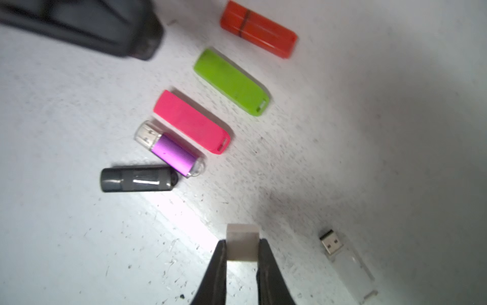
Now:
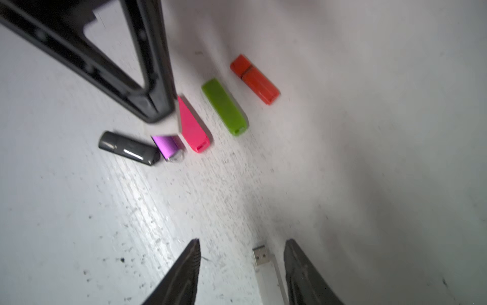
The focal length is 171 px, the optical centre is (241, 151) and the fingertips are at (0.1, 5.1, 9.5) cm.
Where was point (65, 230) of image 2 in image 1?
[110, 288]
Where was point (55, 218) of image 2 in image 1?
[94, 281]
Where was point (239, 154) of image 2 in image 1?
[269, 136]
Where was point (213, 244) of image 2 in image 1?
[273, 247]
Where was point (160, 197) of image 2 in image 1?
[196, 219]
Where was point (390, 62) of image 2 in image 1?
out of view
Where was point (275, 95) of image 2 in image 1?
[291, 41]
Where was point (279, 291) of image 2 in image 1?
[364, 273]
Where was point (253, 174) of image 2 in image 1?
[294, 154]
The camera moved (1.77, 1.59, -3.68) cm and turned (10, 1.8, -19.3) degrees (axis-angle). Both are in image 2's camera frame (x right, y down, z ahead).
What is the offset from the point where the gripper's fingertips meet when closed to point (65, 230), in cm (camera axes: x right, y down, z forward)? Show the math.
In image 1: (110, 288)
Lens distortion: small
Corrected for the turn = (110, 288) rotated by (-10, -1.8, 19.3) degrees = (29, 284)
Disparity in y = 284 − 230 = 54 px
Pixels from centre = 284 − 151 = 133 px
Depth = (focal length × move down − pixels from centre × move ahead) / disparity = (171 × 1.59 − 133 × (-3.68)) / 54 = (271.89 − (-489.44)) / 54 = 761.33 / 54 = 14.1 cm
Right of the camera ≈ -14.5 cm
Down from the camera ≈ 6.1 cm
Offset = (right, down, depth) − fingertips = (-14.5, 6.1, 14.1) − (0.1, 5.1, 9.5) = (-14.6, 1.0, 4.6) cm
Between the fingers? no
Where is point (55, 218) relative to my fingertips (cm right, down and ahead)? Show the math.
In image 1: (94, 281)
Lens distortion: small, but non-square pixels can throw off triangulation
Depth by eye ≈ 15.1 cm
Right of the camera ≈ -16.5 cm
Down from the camera ≈ 5.6 cm
Offset = (right, down, depth) − fingertips = (-16.5, 5.6, 15.1) − (0.1, 5.1, 9.5) = (-16.6, 0.5, 5.6) cm
Between the fingers? no
